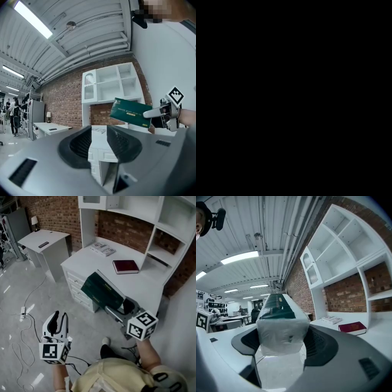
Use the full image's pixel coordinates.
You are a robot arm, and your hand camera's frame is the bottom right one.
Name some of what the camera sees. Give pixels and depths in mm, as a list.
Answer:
- pack (280, 322): 58 mm

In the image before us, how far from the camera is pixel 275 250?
5.502ft

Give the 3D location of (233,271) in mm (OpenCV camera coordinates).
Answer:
(-2786, -1090, 1723)

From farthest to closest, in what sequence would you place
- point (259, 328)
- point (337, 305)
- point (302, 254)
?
1. point (302, 254)
2. point (337, 305)
3. point (259, 328)

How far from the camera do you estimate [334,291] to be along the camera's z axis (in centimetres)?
86.6

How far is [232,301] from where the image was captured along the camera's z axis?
302.6cm

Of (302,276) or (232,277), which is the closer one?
(302,276)

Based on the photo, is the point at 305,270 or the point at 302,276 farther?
the point at 302,276

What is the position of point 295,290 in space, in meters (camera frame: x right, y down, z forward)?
(0.073, -0.151, 2.414)

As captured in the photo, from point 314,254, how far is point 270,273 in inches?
116.95

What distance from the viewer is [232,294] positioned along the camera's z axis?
10.080 feet

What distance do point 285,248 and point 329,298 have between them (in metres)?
1.62

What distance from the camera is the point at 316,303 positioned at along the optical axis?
938 mm

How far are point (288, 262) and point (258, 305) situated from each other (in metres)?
3.77

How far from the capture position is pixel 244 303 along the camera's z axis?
3492 millimetres

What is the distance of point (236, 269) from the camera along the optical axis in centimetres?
171.7

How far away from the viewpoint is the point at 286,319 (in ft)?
0.20

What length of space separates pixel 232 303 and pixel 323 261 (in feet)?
19.66
